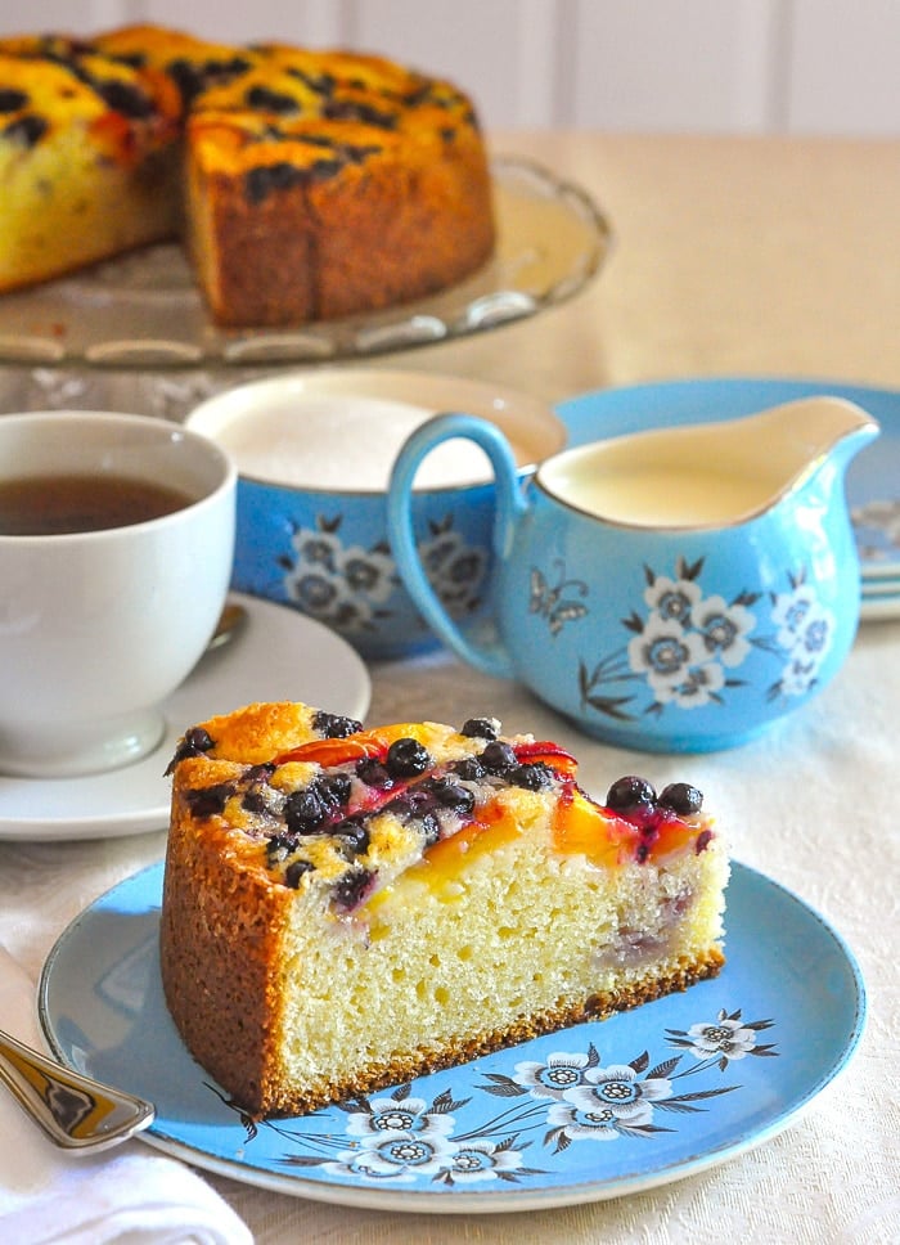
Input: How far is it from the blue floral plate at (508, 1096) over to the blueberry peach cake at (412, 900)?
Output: The distance is about 4.5 centimeters.
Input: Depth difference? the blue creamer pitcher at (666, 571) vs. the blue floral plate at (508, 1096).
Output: 12.4 centimeters farther.
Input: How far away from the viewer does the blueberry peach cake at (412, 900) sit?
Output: Estimated at 53.2 centimeters.
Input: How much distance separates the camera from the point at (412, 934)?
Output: Its depth is about 53.6 centimeters.
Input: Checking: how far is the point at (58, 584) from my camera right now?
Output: I'd say 61.4 centimeters.
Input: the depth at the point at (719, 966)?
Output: The depth is 56.8 centimeters.
